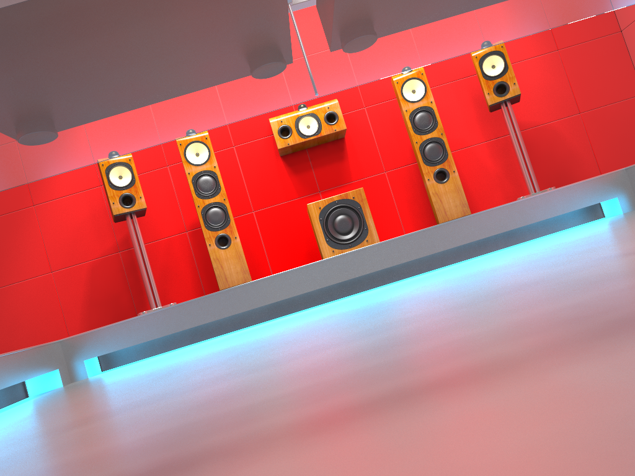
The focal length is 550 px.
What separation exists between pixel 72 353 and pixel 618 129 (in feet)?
13.1

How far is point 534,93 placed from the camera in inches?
159

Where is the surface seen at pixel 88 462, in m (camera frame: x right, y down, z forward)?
(-0.35, 0.34, 0.84)

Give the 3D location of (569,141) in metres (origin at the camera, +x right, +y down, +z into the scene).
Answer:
(1.85, -0.71, 4.03)

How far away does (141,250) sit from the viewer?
3505 mm

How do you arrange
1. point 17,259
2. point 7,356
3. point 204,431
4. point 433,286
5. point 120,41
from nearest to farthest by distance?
point 120,41 < point 204,431 < point 433,286 < point 7,356 < point 17,259

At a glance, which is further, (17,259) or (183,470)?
(17,259)

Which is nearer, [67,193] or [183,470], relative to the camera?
[183,470]

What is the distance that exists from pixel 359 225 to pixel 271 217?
0.85 metres

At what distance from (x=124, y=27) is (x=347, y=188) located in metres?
3.44

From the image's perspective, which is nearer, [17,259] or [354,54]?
[354,54]

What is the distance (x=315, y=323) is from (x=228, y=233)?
149 centimetres

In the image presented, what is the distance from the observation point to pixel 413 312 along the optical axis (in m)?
1.48

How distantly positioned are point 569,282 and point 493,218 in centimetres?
209

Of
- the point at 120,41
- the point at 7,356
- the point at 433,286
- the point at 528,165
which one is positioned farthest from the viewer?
the point at 528,165

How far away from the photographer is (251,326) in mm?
3230

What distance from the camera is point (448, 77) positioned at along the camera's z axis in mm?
4053

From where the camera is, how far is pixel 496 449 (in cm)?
42

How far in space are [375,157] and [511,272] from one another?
7.74ft

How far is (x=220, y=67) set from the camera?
2.43ft

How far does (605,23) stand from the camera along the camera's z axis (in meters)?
4.09

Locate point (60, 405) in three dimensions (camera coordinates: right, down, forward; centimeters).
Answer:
(-91, 59, 195)

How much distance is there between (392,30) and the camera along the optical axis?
792 millimetres
